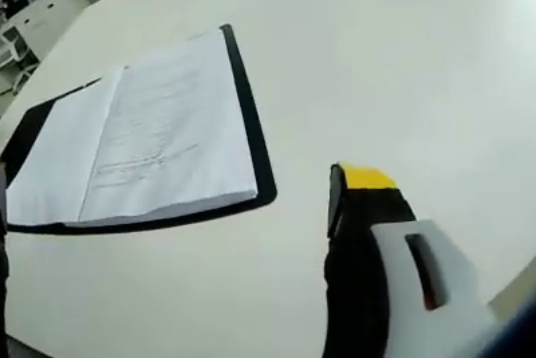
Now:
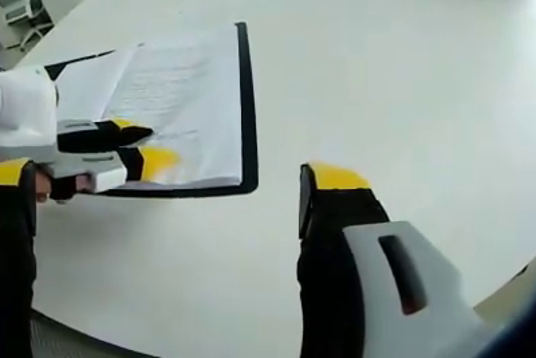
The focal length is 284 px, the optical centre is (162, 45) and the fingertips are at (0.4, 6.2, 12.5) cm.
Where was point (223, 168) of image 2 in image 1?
[235, 182]
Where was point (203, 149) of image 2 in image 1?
[209, 165]
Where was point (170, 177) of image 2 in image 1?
[180, 202]
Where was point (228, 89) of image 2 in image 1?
[224, 97]
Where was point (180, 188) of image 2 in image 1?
[194, 212]
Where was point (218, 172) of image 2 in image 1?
[231, 188]
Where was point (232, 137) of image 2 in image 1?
[238, 148]
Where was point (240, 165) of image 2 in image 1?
[253, 177]
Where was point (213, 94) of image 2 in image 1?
[210, 105]
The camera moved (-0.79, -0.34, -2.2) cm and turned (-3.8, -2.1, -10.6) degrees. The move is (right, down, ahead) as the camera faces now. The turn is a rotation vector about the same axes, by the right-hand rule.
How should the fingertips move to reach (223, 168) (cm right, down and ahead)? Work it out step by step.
In image 1: (235, 182)
Lens distortion: too large to triangulate
Depth ≈ 23.9 cm
Right of the camera ≈ 5.5 cm
Down from the camera ≈ 11.3 cm
From the fingertips = (right, down, depth) - fingertips = (5.5, 11.3, 23.9) - (0.4, 6.2, 12.5) = (5.1, 5.1, 11.4) cm
Between the fingers? no
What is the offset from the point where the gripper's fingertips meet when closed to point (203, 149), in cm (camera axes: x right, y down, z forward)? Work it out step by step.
In image 1: (209, 165)
Lens distortion: small
With the camera's turn undone = (209, 165) rotated by (3.8, 2.1, 10.6) degrees = (198, 151)
Parallax in x = 198 - 203 = -5 px, too small to triangulate
Depth ≈ 26.8 cm
Right of the camera ≈ 4.0 cm
Down from the camera ≈ 10.4 cm
From the fingertips = (right, down, depth) - fingertips = (4.0, 10.4, 26.8) - (0.4, 6.2, 12.5) = (3.6, 4.2, 14.3) cm
Between the fingers? no
